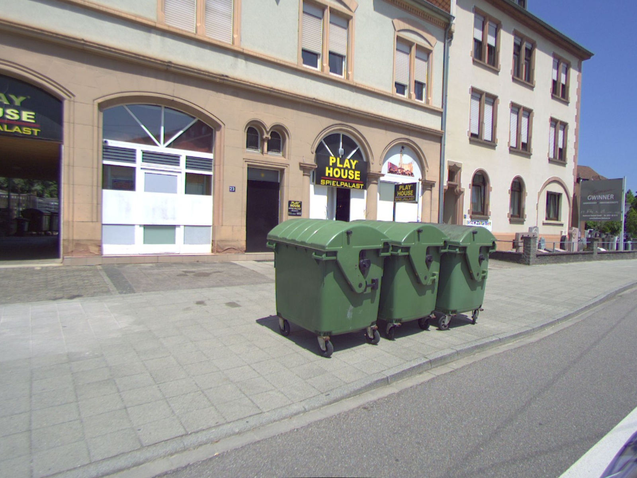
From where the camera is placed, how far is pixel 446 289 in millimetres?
5528

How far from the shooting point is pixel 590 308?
302 inches

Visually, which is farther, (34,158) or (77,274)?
(34,158)

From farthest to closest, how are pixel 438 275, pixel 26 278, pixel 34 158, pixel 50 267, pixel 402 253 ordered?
pixel 34 158, pixel 50 267, pixel 26 278, pixel 438 275, pixel 402 253

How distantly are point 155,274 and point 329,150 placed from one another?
22.8ft

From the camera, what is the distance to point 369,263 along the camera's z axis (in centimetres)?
443

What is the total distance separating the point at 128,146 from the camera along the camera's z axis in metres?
9.96

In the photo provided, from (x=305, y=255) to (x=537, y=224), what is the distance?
19601 millimetres

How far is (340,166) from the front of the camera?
13.2 m

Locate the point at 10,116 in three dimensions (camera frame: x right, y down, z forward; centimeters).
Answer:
(-658, -253, 867)

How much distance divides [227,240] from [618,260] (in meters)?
17.8

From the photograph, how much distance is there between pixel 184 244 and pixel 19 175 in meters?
10.7

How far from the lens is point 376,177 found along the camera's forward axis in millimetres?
14068

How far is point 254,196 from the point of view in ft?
38.7

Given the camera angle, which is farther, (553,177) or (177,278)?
(553,177)

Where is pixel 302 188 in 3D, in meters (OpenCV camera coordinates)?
(-0.48, -1.53, 12.44)

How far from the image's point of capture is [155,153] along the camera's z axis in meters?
10.3

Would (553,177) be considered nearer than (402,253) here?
No

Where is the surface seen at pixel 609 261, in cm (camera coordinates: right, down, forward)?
(1295, 97, 1714)

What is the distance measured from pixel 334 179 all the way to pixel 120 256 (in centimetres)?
670

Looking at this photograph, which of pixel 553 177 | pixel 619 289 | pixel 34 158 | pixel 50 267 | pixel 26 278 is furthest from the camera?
pixel 553 177

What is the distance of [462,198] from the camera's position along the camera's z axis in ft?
55.4

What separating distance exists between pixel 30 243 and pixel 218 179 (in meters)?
9.46
